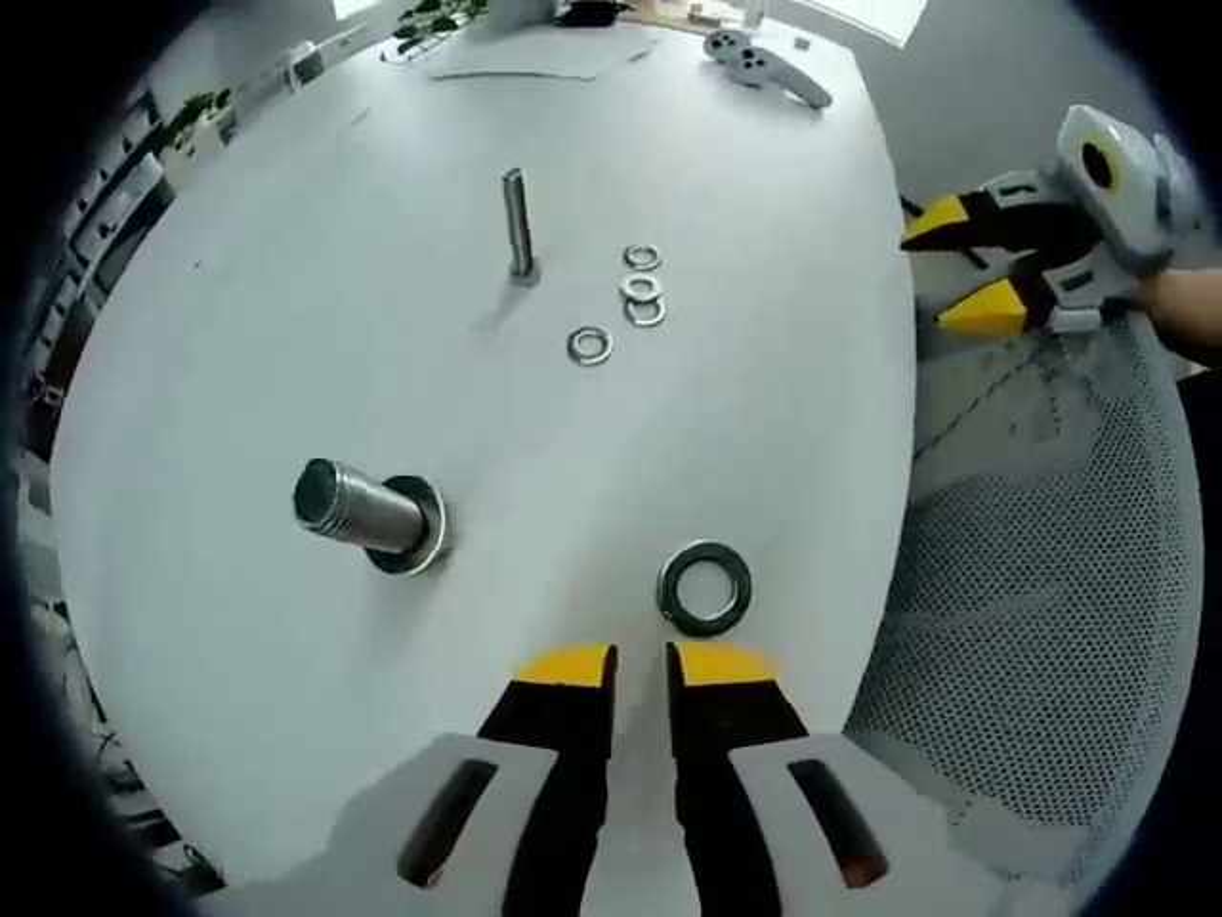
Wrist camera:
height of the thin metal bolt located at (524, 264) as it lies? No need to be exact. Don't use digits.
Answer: Six centimetres.
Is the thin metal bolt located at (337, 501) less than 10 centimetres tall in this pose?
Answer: Yes.
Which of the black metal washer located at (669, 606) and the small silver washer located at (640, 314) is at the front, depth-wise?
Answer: The black metal washer.
